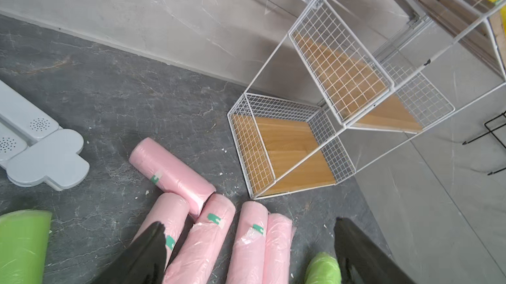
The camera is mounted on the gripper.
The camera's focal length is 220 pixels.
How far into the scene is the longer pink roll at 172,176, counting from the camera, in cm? About 32.8 cm.
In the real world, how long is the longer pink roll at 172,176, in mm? About 128 mm.
